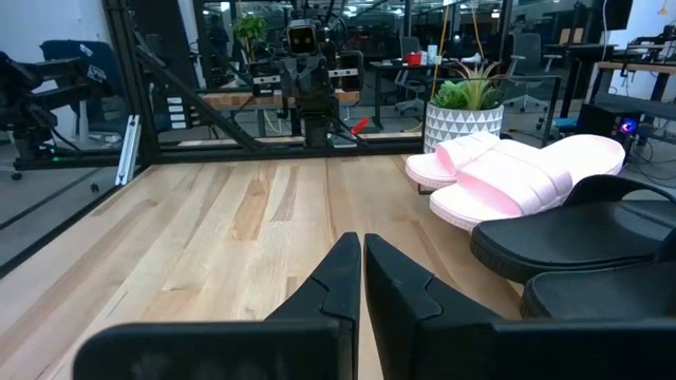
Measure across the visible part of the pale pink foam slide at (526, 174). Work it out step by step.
True span ≈ 24.0 cm
Edges: (430, 199), (623, 150)
Apparent span = sqrt((623 - 430)^2 + (199 - 150)^2) = 199 px
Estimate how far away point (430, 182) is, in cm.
44.6
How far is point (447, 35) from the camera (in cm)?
464.3
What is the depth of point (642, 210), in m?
0.337
